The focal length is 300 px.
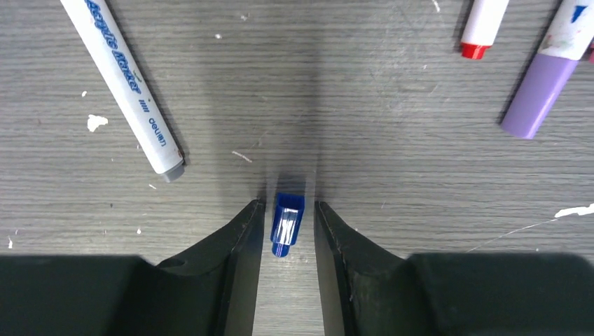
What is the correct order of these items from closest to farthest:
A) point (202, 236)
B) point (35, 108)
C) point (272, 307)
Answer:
point (35, 108) → point (202, 236) → point (272, 307)

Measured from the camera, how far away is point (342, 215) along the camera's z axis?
153mm

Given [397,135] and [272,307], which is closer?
[397,135]

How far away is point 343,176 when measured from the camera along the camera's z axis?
14.1 centimetres

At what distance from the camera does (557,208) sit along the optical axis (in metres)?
0.15

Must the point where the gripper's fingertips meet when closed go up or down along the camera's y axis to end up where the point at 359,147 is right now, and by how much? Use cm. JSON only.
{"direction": "up", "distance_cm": 2.9}

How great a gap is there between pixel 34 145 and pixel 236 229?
0.359 ft

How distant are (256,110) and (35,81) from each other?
0.297 ft

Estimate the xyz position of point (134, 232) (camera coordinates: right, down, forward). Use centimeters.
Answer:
(-8.6, 3.3, 16.3)

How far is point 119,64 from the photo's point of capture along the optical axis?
109 mm

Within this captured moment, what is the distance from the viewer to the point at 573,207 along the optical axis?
146 millimetres

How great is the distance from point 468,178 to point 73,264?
0.15m

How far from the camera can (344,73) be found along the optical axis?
0.12 metres

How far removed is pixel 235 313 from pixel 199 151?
0.08 m

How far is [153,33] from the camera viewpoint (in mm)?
111

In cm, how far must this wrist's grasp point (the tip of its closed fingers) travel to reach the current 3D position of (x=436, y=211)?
7.4

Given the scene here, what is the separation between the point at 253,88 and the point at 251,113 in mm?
10

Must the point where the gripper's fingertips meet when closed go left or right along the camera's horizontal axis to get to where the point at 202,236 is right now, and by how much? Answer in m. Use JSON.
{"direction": "left", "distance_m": 0.046}

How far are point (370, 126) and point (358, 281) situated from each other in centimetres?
9.4

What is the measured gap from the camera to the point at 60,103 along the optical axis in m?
0.13

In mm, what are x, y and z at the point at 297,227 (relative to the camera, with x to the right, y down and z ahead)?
(2, 26, 143)

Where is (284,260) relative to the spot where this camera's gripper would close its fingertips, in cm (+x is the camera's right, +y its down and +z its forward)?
(-0.2, 3.2, 2.1)

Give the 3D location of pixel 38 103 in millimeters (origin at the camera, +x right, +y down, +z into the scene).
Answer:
(-107, -29, 126)

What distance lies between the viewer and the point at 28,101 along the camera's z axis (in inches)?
4.96

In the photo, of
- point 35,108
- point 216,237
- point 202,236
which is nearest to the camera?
point 216,237

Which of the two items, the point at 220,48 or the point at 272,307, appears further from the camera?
the point at 272,307

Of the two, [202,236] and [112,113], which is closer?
[112,113]
